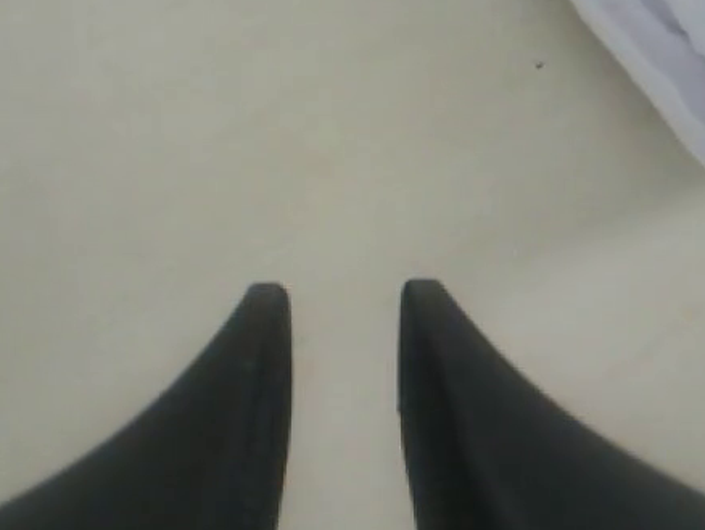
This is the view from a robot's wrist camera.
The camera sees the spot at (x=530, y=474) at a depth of 7.2 cm.
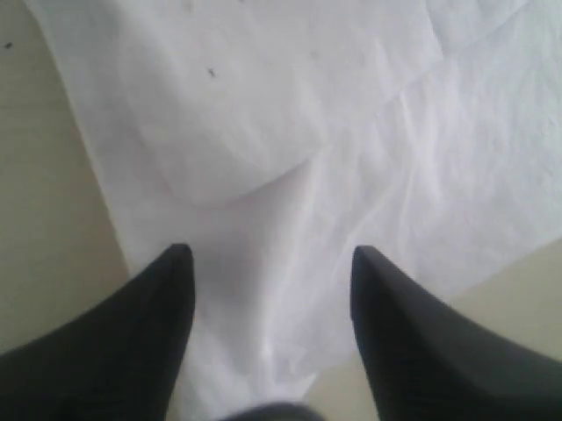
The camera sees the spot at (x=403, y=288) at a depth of 9.2 cm.
